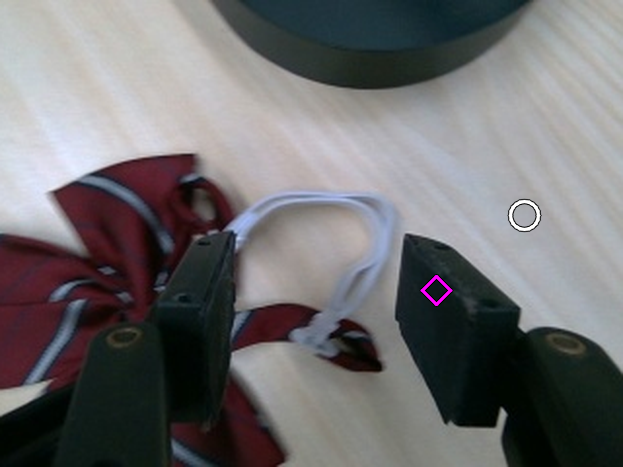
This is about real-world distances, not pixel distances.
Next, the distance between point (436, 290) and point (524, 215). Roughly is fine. 11 cm
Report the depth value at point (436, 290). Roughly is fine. 8 cm
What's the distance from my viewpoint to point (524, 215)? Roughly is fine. 17 cm
